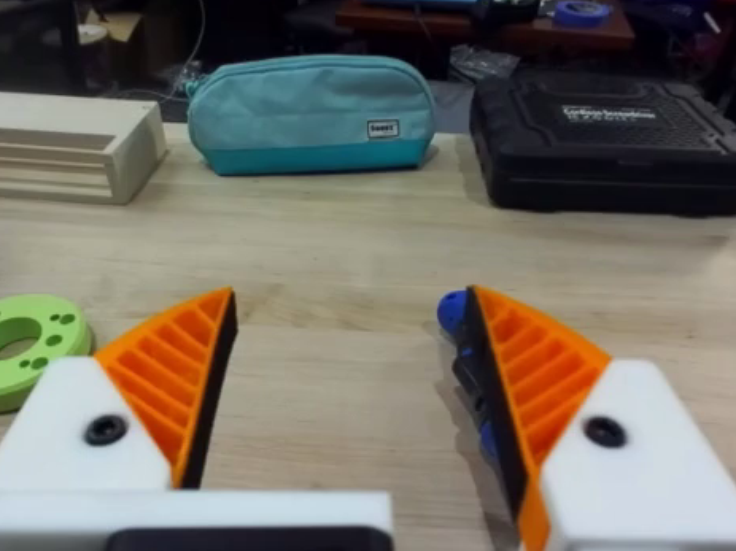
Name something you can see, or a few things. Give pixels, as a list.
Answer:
- lime-green ring [11,350]
- blue screwdriver [464,350]

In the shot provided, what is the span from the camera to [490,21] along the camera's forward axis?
1286 millimetres

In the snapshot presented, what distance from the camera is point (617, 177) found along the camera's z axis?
0.508 m

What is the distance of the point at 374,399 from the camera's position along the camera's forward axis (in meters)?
0.359

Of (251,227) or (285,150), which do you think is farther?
(285,150)

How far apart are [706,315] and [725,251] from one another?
92 mm

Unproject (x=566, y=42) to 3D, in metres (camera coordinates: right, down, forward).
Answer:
(0.442, -0.522, 1.312)

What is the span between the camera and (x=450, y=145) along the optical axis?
62.6 centimetres

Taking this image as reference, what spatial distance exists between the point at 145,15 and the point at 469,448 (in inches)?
124.11

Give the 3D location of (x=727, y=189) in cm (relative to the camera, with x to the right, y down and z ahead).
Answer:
(30.9, -7.4, 51.3)

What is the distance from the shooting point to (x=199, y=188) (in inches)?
21.34

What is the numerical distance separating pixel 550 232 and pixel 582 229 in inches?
1.13

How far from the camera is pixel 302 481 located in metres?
0.314

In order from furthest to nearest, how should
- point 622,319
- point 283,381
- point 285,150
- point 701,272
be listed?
point 285,150 > point 701,272 > point 622,319 > point 283,381

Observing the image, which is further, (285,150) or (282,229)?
(285,150)

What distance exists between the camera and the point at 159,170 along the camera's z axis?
56.3 centimetres

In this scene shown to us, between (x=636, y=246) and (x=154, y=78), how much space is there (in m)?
2.941

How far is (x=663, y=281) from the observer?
0.460 meters
